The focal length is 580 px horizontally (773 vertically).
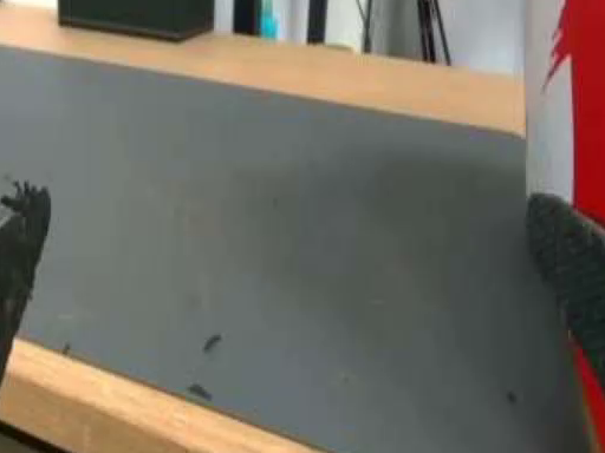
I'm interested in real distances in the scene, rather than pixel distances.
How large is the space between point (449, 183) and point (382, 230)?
9.8 centimetres

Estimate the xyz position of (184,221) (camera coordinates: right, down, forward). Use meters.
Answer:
(-0.076, -0.002, 0.364)

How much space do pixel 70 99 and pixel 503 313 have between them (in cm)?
42.0

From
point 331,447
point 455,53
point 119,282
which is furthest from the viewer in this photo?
point 455,53

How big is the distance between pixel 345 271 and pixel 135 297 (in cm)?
11.8

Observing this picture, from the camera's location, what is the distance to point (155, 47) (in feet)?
2.46

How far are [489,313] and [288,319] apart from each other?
105 mm

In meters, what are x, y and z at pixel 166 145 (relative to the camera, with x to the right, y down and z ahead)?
(-0.114, -0.050, 0.465)

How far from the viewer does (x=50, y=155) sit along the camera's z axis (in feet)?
1.42

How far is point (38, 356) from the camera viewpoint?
25.4cm

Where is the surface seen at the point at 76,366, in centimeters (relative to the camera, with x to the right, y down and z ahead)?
(-10.2, 4.7, 25.0)

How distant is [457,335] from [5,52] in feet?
1.95

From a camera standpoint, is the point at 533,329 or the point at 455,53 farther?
the point at 455,53

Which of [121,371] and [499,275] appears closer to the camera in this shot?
[121,371]

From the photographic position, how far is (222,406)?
23.7cm

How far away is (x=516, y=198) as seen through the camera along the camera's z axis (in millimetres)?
436

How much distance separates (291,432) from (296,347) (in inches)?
1.93

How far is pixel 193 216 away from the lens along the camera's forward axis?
1.217 ft

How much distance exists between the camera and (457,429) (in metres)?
0.24

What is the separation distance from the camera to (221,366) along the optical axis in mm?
257

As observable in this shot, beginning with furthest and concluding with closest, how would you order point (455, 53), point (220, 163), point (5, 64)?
1. point (455, 53)
2. point (5, 64)
3. point (220, 163)

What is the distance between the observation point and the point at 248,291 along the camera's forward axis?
0.31 meters

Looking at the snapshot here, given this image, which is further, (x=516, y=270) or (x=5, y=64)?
(x=5, y=64)
